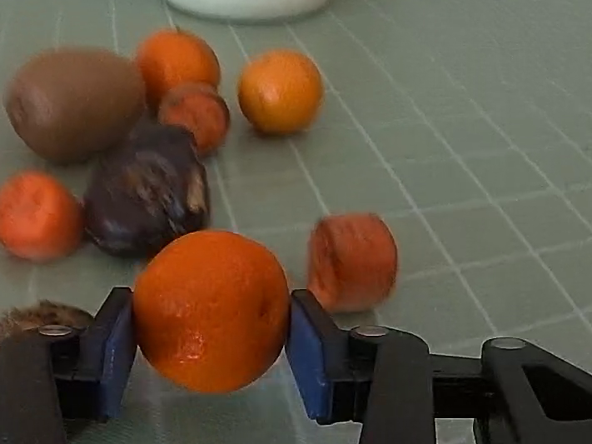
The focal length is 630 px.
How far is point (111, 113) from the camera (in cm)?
25.8
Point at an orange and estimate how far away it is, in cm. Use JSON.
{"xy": [211, 298], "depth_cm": 12.5}
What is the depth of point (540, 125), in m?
0.30
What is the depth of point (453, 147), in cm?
28.3
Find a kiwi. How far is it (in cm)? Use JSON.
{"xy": [72, 102], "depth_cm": 24.7}
